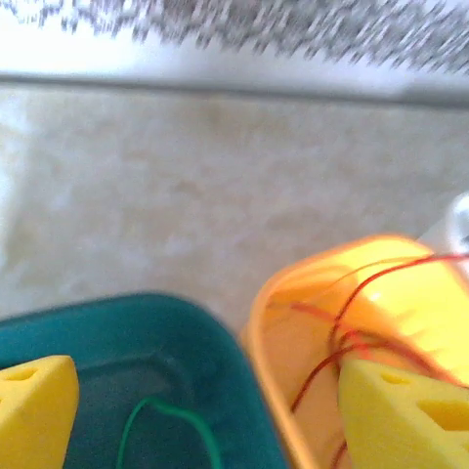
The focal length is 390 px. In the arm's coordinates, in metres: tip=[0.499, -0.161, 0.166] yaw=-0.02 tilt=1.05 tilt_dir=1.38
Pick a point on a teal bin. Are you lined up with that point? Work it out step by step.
Teal bin: at (142, 308)
Going straight down, the gripper lands at: (131, 436)
Error right in the picture ≈ -0.008 m (measured parallel to the ground, though from here the point appears right of the landing spot)
Error up in the picture ≈ 0.052 m
Picture right, in the arm's axes = (cos(yaw), sin(yaw)) = (cos(-0.02), sin(-0.02)) = (1.000, -0.020)
Picture up, in the arm's axes = (-sin(yaw), cos(yaw)) = (0.020, 1.000)
Move = error right × picture right + error up × picture up = -0.008 × (1.000, -0.020) + 0.052 × (0.020, 1.000) = (-0.007, 0.052) m
Target = tip + move = (0.499, -0.161) + (-0.007, 0.052) = (0.492, -0.109) m
Distance to move = √((-0.007)² + 0.052²) = 0.052 m
Lined up (within 0.02 m)? 0.052 ≥ 0.02, so no
